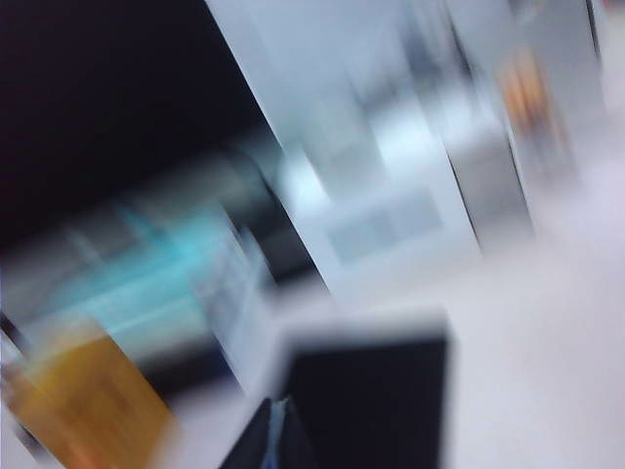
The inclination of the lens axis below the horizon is 24 degrees.
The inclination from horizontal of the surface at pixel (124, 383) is 88 degrees.
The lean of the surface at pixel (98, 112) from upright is 0 degrees.
